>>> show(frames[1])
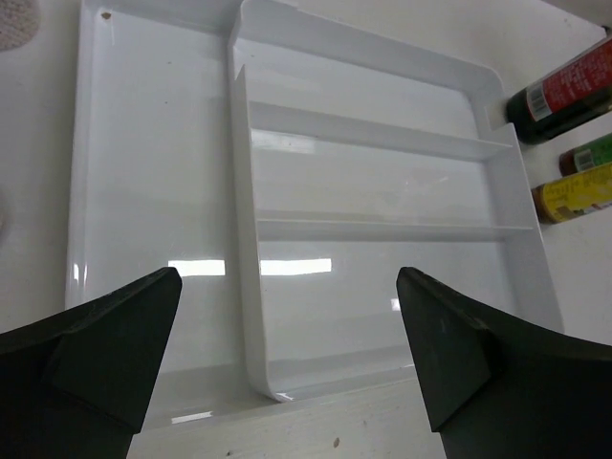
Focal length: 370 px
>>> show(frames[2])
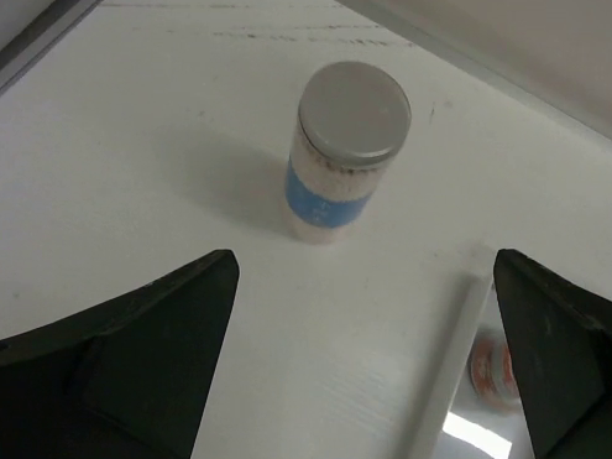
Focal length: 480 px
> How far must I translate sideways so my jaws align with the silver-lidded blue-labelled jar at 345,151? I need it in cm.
1.2 centimeters left.
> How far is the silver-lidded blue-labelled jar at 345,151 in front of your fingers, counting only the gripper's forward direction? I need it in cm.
Around 9.1 centimeters.
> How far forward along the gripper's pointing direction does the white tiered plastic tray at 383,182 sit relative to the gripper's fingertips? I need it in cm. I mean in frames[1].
Around 14.8 centimeters.
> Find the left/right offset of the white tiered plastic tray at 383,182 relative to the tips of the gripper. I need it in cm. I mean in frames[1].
7.4 centimeters right.
